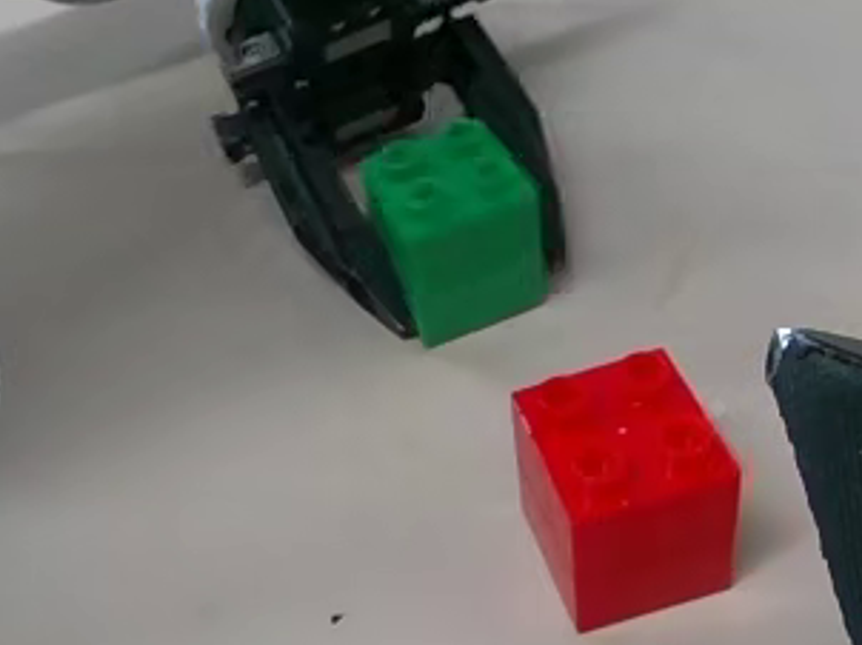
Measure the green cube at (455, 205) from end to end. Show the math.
Real size: about 4.5 cm
Edge pixels: (427, 138), (501, 317)
Size in pixels = sqrt((501 - 427)^2 + (317 - 138)^2) = 194 px
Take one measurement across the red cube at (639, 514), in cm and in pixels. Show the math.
Real size: about 4.4 cm
Edge pixels: (597, 369), (667, 607)
Size in pixels = sqrt((667 - 597)^2 + (607 - 369)^2) = 248 px
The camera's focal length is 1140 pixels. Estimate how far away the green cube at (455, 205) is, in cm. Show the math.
Depth = focal length * real size / size in pixels = 1140 * 4.5 / 194 = 26.4 cm
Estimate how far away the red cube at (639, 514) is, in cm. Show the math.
Depth = focal length * real size / size in pixels = 1140 * 4.4 / 248 = 20.2 cm
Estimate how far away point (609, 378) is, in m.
0.199
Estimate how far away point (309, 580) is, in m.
0.224
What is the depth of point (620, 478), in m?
0.184
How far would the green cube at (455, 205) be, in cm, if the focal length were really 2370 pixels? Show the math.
Depth = focal length * real size / size in pixels = 2370 * 4.5 / 194 = 55.0 cm
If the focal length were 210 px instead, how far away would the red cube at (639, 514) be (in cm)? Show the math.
Depth = focal length * real size / size in pixels = 210 * 4.4 / 248 = 3.7 cm
